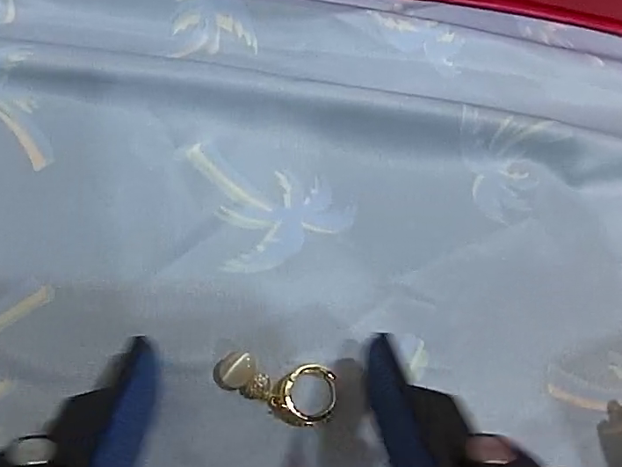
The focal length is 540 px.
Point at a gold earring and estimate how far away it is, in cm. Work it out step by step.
Location: (235, 375)
Opposite edges: (213, 378), (336, 400)
Size in the image = √((336 − 213)² + (400 − 378)²) = 125 px
Real size ≈ 3.0 cm
Depth = focal length × real size ÷ size in the image = 540 × 3.0 ÷ 125 = 13.0 cm
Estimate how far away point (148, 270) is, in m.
0.14
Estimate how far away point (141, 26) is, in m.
0.20
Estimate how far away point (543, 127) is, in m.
0.18
